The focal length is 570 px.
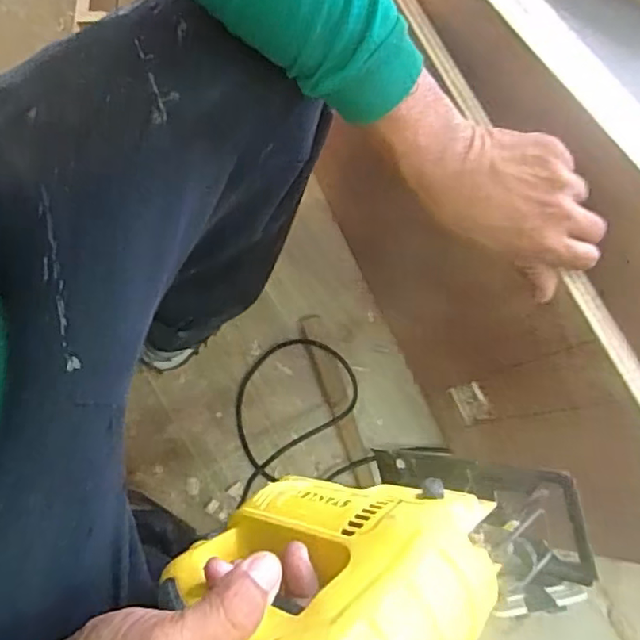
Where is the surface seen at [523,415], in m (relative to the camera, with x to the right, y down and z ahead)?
(0.196, 0.090, 0.572)

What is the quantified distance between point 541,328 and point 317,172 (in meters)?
0.421

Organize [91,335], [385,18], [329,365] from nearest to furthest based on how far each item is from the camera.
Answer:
1. [385,18]
2. [91,335]
3. [329,365]

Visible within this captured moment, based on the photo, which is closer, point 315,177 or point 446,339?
point 446,339

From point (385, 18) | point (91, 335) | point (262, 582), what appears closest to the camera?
point (262, 582)

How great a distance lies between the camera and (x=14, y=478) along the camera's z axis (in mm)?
359

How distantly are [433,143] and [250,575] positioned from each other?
28.3 centimetres

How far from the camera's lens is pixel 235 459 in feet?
2.515

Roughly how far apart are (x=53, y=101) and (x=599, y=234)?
0.403 m

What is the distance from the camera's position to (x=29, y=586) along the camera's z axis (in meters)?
0.336

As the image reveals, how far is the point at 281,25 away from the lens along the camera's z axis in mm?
302

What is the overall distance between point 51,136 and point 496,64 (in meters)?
0.369

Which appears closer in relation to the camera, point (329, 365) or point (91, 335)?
point (91, 335)

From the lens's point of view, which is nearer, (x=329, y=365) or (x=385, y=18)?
(x=385, y=18)

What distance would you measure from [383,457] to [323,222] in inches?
17.91

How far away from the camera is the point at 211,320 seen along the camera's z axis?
63.8cm

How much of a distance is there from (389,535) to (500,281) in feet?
0.936

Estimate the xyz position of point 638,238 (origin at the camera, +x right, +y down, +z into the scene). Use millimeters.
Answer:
(256, -68, 470)

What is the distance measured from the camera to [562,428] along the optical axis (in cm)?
52.0

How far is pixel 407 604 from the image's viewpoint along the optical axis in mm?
276

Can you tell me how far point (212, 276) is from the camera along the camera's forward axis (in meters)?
0.582

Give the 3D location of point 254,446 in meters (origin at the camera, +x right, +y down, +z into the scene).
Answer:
(-0.089, 0.165, 0.767)

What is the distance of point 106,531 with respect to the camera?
0.346m
